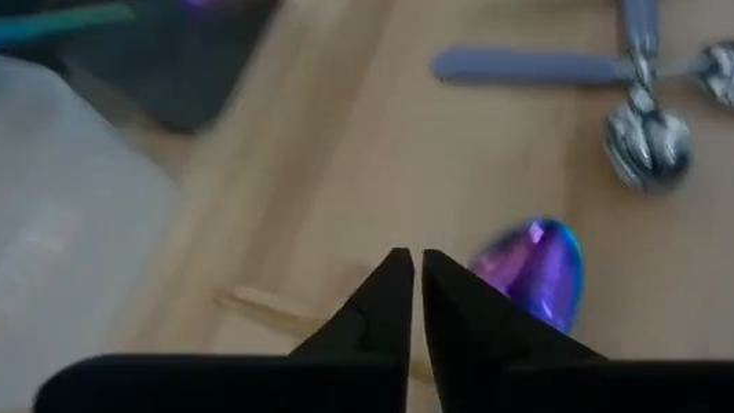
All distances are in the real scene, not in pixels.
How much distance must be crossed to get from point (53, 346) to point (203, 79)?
0.15 m

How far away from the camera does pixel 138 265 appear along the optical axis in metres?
0.23

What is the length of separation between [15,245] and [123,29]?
14.4 centimetres

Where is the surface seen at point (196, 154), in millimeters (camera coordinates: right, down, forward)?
(-93, -28, 245)

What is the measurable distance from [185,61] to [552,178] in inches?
7.24

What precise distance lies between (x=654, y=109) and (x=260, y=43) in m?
0.21

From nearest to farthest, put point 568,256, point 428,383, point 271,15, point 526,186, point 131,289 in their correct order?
point 568,256
point 428,383
point 526,186
point 131,289
point 271,15

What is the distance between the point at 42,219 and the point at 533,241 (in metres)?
0.26

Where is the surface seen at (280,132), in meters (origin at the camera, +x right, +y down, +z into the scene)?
(-0.046, -0.039, 0.239)

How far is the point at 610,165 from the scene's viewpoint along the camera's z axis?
0.19 meters

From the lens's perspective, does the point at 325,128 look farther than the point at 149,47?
Yes

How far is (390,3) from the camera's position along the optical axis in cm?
25.6

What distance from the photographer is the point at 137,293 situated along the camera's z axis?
221 millimetres

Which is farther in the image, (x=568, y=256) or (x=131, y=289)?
(x=131, y=289)

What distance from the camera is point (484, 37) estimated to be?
0.764 ft

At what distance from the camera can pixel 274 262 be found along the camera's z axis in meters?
0.21

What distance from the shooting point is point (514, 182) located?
0.20 m

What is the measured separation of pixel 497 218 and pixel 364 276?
0.212 ft

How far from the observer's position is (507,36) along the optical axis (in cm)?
23.0

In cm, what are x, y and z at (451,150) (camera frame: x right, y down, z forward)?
(4.0, -2.7, 21.3)

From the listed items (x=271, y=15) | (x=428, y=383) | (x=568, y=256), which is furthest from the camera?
(x=271, y=15)

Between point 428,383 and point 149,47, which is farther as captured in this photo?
point 149,47

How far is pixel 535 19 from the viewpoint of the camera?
23.0 cm
